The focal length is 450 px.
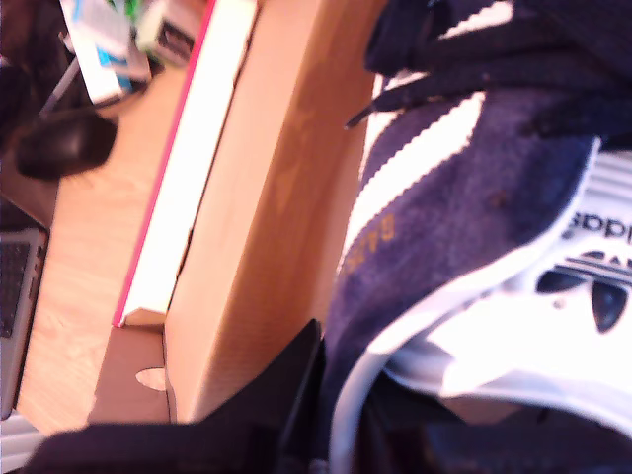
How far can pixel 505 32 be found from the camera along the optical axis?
3.10 inches

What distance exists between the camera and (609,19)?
0.239 feet

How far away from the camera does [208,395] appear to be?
0.233m

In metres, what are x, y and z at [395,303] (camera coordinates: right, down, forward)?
(0.013, 0.011, 0.077)

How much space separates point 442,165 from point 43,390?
1.873 feet

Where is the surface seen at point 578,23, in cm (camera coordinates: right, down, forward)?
(4.1, -3.5, 7.3)

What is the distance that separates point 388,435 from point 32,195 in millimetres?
664

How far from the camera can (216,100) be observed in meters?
0.417

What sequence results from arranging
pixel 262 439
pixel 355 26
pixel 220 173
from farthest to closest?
pixel 220 173 > pixel 355 26 > pixel 262 439

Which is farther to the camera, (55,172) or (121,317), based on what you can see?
(55,172)

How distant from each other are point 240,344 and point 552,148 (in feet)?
0.652

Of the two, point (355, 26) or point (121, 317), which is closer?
point (355, 26)

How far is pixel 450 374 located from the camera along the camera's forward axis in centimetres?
8.5

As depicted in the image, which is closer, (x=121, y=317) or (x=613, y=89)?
(x=613, y=89)

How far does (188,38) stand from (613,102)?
0.474m

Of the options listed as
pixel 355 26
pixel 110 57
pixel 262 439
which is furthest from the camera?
pixel 110 57

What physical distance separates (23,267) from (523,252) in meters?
0.643

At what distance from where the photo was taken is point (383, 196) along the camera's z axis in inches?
3.38

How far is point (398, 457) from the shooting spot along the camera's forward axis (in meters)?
0.067

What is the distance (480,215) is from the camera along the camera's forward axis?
2.93 inches

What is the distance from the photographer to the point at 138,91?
1.719 ft

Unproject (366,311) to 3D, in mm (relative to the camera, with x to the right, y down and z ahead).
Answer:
(8, 13, 81)

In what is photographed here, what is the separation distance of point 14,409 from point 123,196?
0.292 meters
